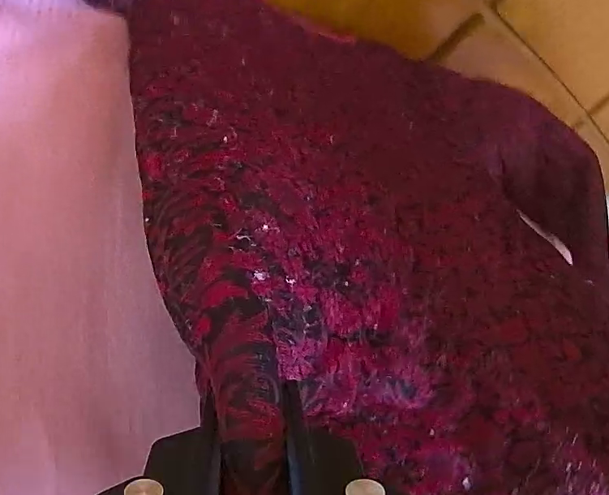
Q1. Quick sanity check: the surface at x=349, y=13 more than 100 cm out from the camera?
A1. Nope.

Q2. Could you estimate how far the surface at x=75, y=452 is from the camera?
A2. Approximately 15.6 cm.

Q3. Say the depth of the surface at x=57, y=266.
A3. 19.6 cm.

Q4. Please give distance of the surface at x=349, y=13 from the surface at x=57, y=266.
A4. That's roughly 55.8 cm.

